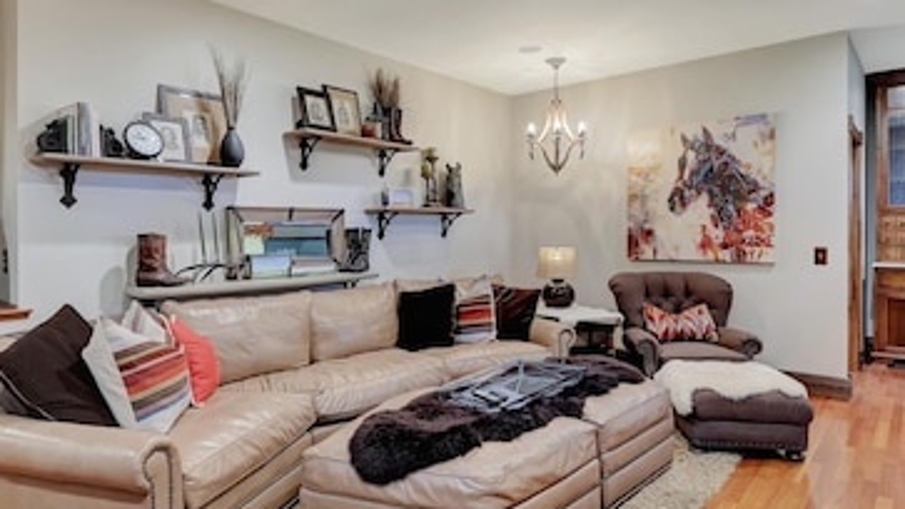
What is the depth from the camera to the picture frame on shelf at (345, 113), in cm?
451.4
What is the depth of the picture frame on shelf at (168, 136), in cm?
349.7
